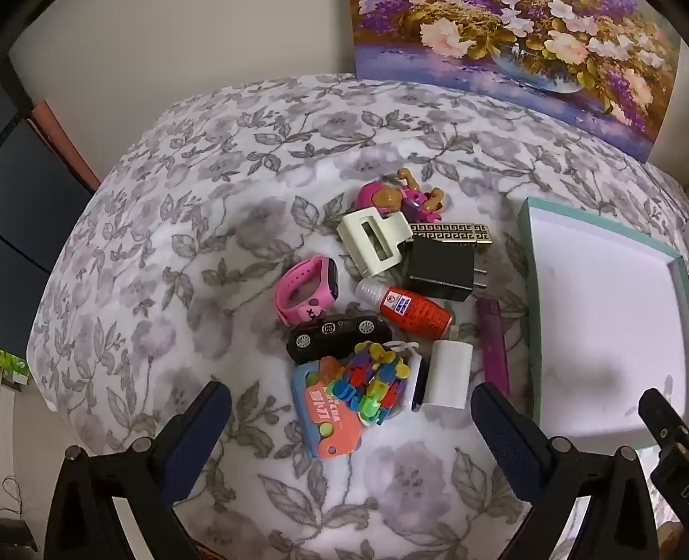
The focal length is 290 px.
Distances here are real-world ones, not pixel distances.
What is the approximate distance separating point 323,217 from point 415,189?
92mm

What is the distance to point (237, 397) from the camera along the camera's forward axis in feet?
0.68

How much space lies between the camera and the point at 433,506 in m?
0.15

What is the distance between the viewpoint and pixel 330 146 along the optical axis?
0.33 metres

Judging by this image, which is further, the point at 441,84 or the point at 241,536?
the point at 441,84

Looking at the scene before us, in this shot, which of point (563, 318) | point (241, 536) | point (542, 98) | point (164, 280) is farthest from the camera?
point (542, 98)

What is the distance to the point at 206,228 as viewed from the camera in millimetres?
291

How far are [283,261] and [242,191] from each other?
0.364 feet

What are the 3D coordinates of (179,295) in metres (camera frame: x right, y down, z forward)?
(-0.170, 0.013, 0.258)

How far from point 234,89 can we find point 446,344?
24.87 inches

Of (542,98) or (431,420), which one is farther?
(542,98)

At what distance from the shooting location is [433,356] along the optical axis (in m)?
0.17

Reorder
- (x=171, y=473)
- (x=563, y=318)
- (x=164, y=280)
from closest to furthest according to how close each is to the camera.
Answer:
(x=171, y=473) < (x=563, y=318) < (x=164, y=280)

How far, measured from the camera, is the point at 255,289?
0.25 meters

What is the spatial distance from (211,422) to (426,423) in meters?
0.15

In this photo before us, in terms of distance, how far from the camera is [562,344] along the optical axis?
186 mm

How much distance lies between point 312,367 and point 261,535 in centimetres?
15.1

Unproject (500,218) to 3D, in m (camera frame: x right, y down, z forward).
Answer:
(0.156, -0.064, 0.251)

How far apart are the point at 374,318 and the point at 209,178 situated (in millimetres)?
298

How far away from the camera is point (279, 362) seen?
21.6 cm

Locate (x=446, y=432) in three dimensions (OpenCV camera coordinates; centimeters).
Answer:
(7.4, 10.9, 17.5)

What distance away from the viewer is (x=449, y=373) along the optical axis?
16.0 cm

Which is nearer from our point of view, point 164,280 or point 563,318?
point 563,318
